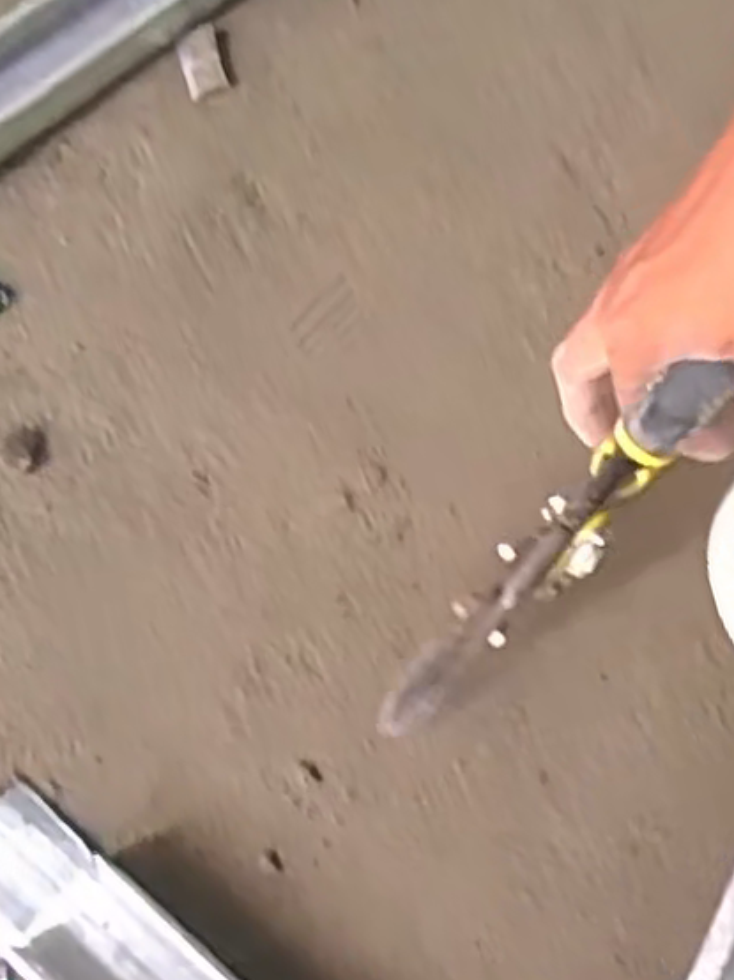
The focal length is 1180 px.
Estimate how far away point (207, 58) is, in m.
0.562
